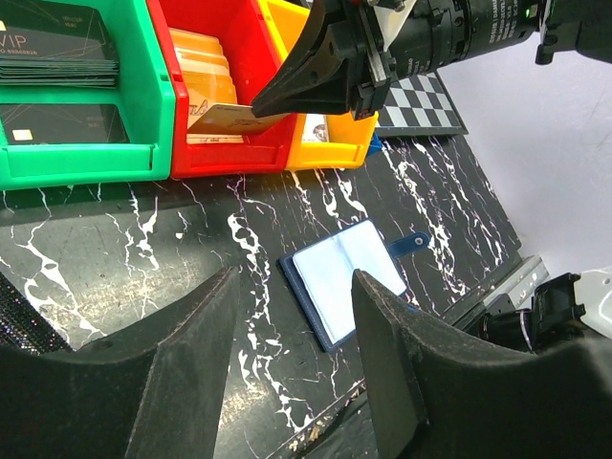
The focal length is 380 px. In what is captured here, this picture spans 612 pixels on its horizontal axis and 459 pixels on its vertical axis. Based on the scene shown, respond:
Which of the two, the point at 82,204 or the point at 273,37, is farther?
the point at 273,37

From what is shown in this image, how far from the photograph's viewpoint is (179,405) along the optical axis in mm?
77

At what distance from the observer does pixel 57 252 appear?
0.27 m

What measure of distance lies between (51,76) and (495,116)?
0.71m

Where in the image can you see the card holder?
(350, 278)

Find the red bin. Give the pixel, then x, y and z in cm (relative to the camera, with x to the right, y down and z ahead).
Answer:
(206, 153), at (-7.8, -6.7, 31.5)

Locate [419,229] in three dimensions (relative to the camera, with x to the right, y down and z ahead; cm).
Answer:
(17.2, -0.5, 53.4)

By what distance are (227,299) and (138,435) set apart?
0.06 metres

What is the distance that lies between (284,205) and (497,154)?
1.710 feet

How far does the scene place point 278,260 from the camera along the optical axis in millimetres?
373

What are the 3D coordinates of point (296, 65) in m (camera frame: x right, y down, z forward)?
(-0.001, -0.121, 0.271)

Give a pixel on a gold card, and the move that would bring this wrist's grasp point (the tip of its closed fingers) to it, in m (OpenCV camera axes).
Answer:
(224, 118), offset (-0.062, -0.116, 0.169)

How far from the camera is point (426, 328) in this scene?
0.09 m

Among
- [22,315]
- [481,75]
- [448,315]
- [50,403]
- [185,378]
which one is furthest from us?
[481,75]

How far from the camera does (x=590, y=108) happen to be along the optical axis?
602mm

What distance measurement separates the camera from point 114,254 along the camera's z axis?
0.942 ft

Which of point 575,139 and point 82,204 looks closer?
point 82,204

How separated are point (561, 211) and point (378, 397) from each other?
0.73 m

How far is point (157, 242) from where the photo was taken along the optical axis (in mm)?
310

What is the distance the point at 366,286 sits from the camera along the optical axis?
0.395ft
